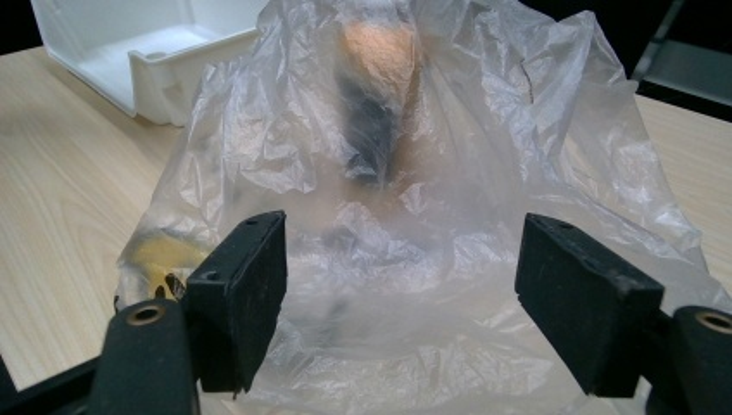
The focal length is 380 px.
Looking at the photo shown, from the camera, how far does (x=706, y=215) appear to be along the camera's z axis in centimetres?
30.2

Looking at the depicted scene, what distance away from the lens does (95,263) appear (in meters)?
0.261

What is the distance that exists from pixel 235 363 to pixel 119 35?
0.612 meters

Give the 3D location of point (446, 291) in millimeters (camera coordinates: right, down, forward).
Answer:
(51, 53, 237)

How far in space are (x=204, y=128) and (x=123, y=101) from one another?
8.85 inches

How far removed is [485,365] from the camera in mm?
206

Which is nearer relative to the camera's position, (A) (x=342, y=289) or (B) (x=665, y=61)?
(A) (x=342, y=289)

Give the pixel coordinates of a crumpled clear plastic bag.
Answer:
(432, 173)

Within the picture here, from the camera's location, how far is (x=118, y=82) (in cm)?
45.1

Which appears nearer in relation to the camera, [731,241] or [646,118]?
[731,241]

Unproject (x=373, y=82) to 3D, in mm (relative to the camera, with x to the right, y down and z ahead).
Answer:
(5, -72, 216)

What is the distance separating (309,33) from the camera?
219 millimetres

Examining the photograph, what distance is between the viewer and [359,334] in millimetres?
216

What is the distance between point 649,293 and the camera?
63mm

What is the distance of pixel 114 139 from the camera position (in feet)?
1.207

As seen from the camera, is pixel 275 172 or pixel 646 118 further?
pixel 646 118

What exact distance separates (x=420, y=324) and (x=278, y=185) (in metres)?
0.119

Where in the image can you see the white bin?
[147, 52]

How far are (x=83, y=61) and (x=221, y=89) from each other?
38.8 centimetres
